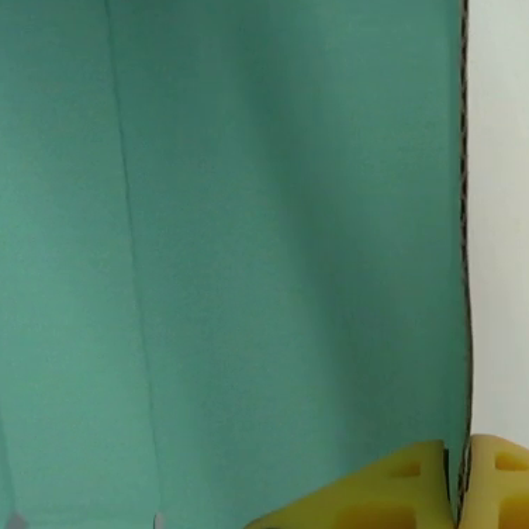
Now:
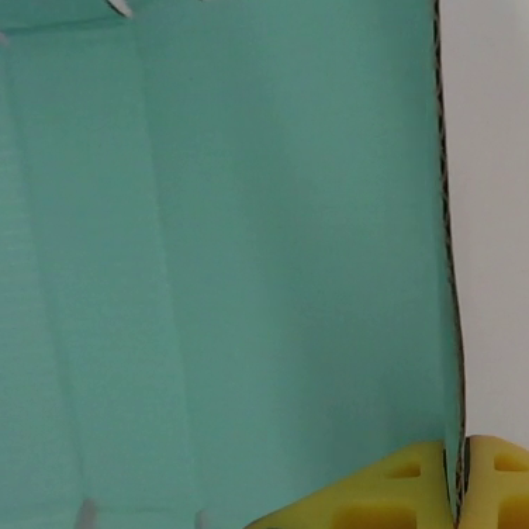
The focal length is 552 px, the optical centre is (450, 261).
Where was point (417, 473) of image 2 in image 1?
on the gripper
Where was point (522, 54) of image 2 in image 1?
[473, 246]
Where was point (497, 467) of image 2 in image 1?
on the gripper
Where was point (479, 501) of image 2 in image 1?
on the gripper
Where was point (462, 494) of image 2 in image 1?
on the gripper
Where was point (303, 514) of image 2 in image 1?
on the gripper
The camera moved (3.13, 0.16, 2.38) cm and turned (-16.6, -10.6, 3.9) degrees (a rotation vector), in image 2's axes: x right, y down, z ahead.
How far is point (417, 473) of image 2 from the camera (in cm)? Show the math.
Same point in image 1: it moves with the camera, so can't triangulate
Estimated depth ≈ 8.1 cm
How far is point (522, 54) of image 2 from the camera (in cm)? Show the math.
Same point in image 1: (473, 246)
Lens distortion: small
Corrected for the turn = (473, 246) rotated by (16.6, 10.6, -3.9) degrees = (575, 72)
Parallax in x = 575 - 522 = 53 px
Pixels from centre = 575 - 450 = 125 px
Depth = (focal length * move right - pixels from centre * move ahead) / parallax = (552 * 3.13 - 125 * 2.38) / 53 = (1727.76 - 297.5) / 53 = 1430.26 / 53 = 27.0 cm
